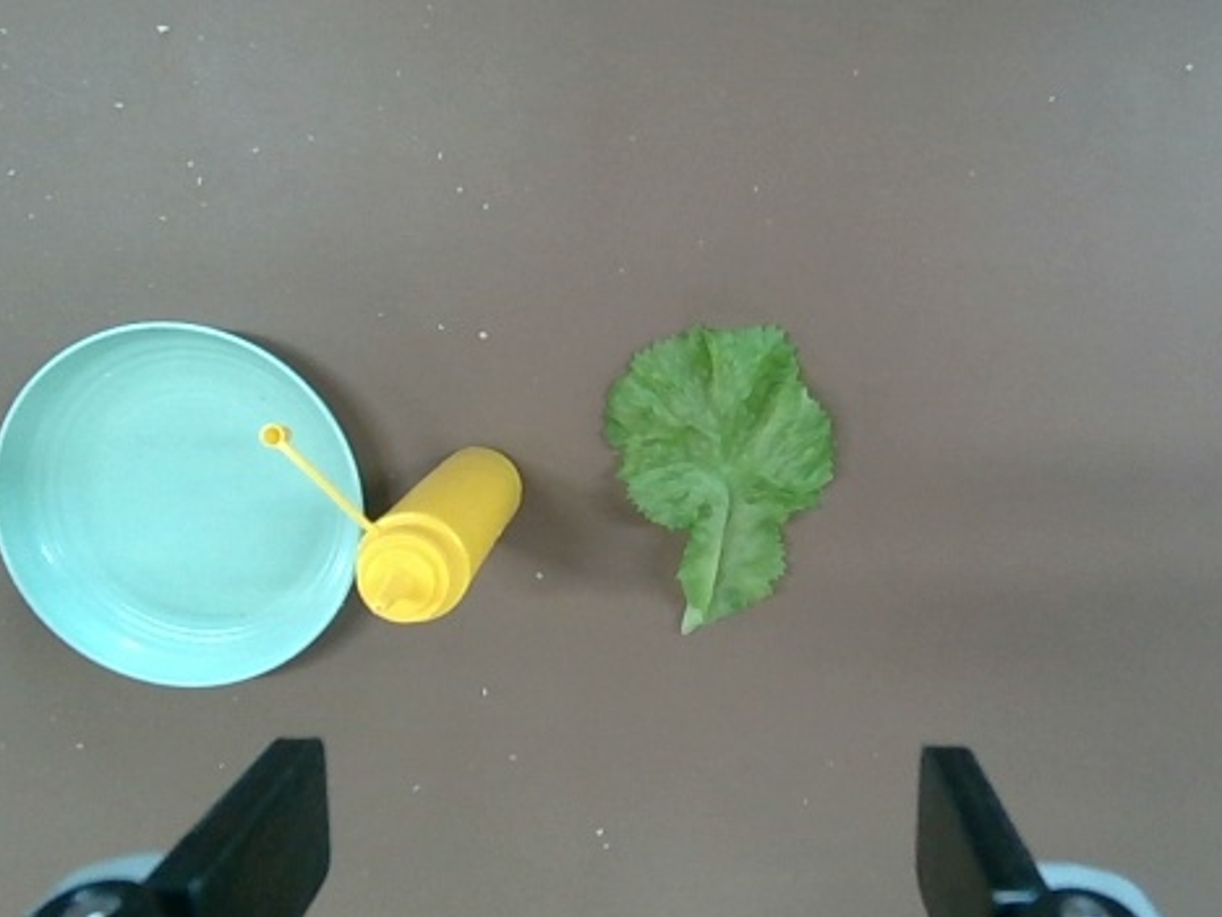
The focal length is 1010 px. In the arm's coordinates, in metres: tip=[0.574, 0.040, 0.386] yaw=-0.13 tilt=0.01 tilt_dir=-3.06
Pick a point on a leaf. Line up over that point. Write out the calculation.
Leaf: pixel (719, 429)
Going straight down, the gripper lands at: (680, 429)
Error right in the picture ≈ 0.021 m
Error up in the picture ≈ 0.000 m
Picture right, in the arm's axes = (cos(yaw), sin(yaw)) = (cos(-0.13), sin(-0.13)) = (0.992, -0.130)
Picture up, in the arm's axes = (-sin(yaw), cos(yaw)) = (0.130, 0.992)
Move = error right * picture right + error up * picture up = 0.021 * (0.992, -0.130) + 0.000 * (0.130, 0.992) = (0.021, -0.003) m
Target = tip + move = (0.574, 0.040) + (0.021, -0.003) = (0.595, 0.037) m
Length of the move = sqrt(0.021^2 + (-0.003)^2) = 0.021 m
Lined up before moving (within 0.02 m)? 0.021 >= 0.02, so no
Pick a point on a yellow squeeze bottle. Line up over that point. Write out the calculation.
Yellow squeeze bottle: pixel (421, 555)
Going straight down, the gripper lands at: (680, 429)
Error right in the picture ≈ -0.101 m
Error up in the picture ≈ -0.028 m
Picture right, in the arm's axes = (cos(yaw), sin(yaw)) = (cos(-0.13), sin(-0.13)) = (0.992, -0.130)
Picture up, in the arm's axes = (-sin(yaw), cos(yaw)) = (0.130, 0.992)
Move = error right * picture right + error up * picture up = -0.101 * (0.992, -0.130) + (-0.028) * (0.130, 0.992) = (-0.104, -0.015) m
Target = tip + move = (0.574, 0.040) + (-0.104, -0.015) = (0.470, 0.025) m
Length of the move = sqrt((-0.104)^2 + (-0.015)^2) = 0.105 m
Lined up before moving (within 0.02 m)? 0.105 >= 0.02, so no
